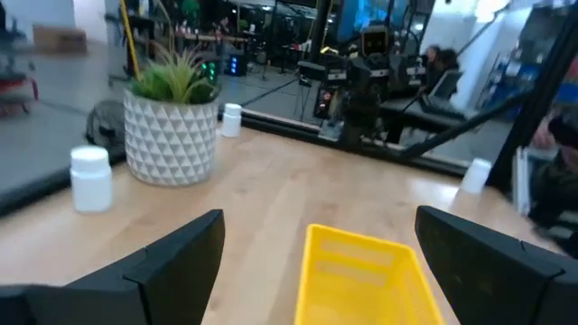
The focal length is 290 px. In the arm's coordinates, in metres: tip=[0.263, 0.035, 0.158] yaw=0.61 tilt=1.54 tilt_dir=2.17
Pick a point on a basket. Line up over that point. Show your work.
Basket: pixel (364, 287)
Going straight down, the gripper lands: below the picture
Error right in the picture ≈ 0.103 m
Error up in the picture ≈ 0.148 m
Picture right, in the arm's axes = (cos(yaw), sin(yaw)) = (cos(0.61), sin(0.61)) = (0.820, 0.573)
Picture up, in the arm's axes = (-sin(yaw), cos(yaw)) = (-0.573, 0.820)
Move = error right × picture right + error up × picture up = 0.103 × (0.820, 0.573) + 0.148 × (-0.573, 0.820) = (0.000, 0.180) m
Target = tip + move = (0.263, 0.035) + (0.000, 0.180) = (0.263, 0.215) m
Distance to move = √(0.000² + 0.180²) = 0.180 m
Lined up to begin with (within 0.02 m)? 0.180 ≥ 0.02, so no
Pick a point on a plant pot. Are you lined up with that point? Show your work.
Plant pot: pixel (172, 132)
Going straight down, the gripper lands: below the picture
Error right in the picture ≈ -0.159 m
Error up in the picture ≈ 0.287 m
Picture right, in the arm's axes = (cos(yaw), sin(yaw)) = (cos(0.61), sin(0.61)) = (0.820, 0.573)
Picture up, in the arm's axes = (-sin(yaw), cos(yaw)) = (-0.573, 0.820)
Move = error right × picture right + error up × picture up = -0.159 × (0.820, 0.573) + 0.287 × (-0.573, 0.820) = (-0.295, 0.144) m
Target = tip + move = (0.263, 0.035) + (-0.295, 0.144) = (-0.032, 0.179) m
Distance to move = √((-0.295)² + 0.144²) = 0.328 m
Lined up (within 0.02 m)? 0.328 ≥ 0.02, so no
